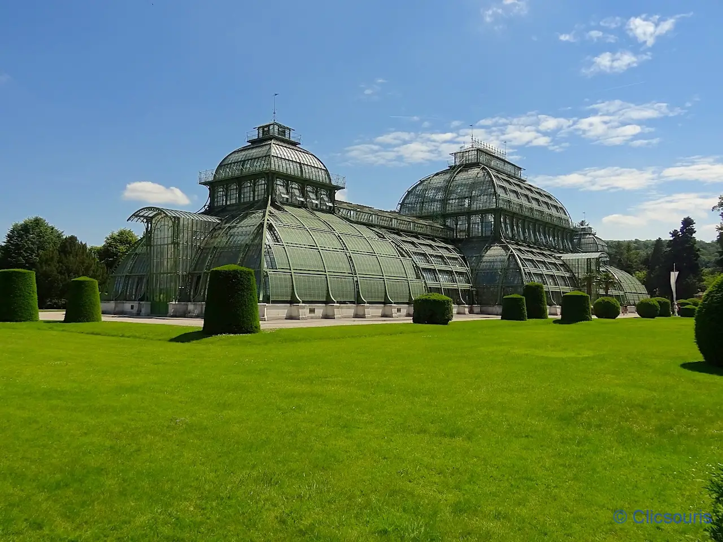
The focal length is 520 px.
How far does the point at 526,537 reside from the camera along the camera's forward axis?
692 centimetres

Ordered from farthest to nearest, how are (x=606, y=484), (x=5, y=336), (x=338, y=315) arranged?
(x=338, y=315), (x=5, y=336), (x=606, y=484)

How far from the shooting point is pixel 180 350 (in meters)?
23.5

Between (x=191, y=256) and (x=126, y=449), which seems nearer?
(x=126, y=449)

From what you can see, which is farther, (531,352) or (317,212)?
(317,212)

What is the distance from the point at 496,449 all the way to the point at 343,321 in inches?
1402

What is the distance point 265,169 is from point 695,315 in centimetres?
4736

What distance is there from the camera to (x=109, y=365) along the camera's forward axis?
60.4ft

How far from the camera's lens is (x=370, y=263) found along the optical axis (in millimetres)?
57375

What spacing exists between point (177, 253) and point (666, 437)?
49.3m

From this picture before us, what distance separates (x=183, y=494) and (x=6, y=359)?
1469 centimetres

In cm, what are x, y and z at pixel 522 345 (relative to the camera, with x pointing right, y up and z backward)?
(783, -361, -2539)

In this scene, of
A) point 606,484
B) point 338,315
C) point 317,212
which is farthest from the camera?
point 317,212

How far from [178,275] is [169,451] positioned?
150 ft

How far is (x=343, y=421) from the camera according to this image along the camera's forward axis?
11477 millimetres

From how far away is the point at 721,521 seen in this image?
5.13m

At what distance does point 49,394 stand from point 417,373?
10568mm

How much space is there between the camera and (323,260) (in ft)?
170

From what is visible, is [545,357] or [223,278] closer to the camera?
[545,357]

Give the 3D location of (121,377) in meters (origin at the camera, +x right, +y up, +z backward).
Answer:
(-7.42, -3.29, -16.14)

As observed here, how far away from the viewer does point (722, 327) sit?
17.7 meters

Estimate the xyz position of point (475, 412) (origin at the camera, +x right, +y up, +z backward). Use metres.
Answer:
(2.66, -3.32, -12.21)

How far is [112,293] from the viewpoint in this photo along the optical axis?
57.9 m
